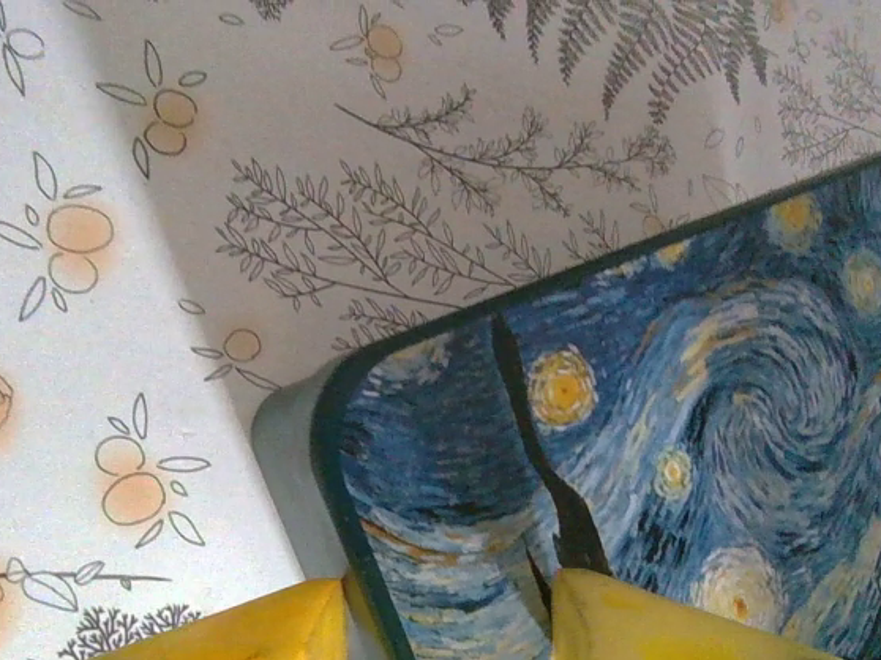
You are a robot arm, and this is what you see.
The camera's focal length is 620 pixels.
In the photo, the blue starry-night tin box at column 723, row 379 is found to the right of the gripper.
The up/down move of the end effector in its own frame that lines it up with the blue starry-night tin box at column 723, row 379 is 2 cm up.
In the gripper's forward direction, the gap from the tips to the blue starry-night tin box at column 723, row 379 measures 3 cm.
